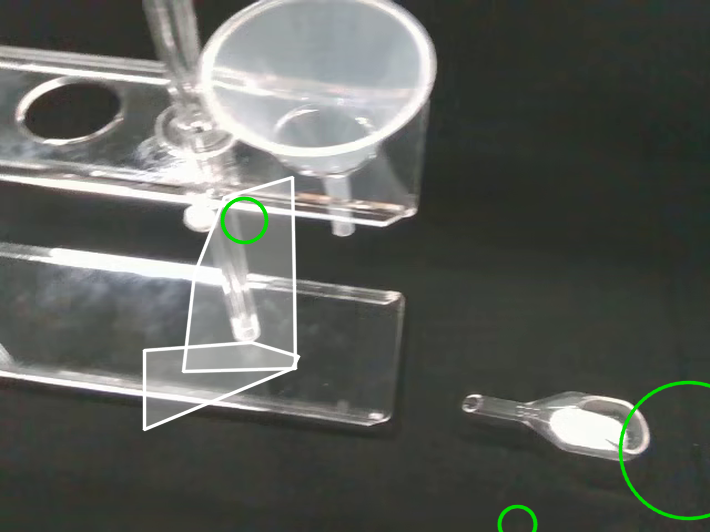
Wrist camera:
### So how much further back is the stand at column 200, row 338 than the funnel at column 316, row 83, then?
About 15.1 cm

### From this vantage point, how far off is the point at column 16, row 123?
About 29.7 cm

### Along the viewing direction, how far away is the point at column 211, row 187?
About 28.0 cm

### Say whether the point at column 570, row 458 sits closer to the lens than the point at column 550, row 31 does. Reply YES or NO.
YES

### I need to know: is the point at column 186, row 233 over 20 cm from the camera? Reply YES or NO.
YES

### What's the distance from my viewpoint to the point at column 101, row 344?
About 44.0 cm

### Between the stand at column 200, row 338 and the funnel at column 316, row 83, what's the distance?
About 21.5 cm

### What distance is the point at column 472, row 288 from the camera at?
About 47.4 cm

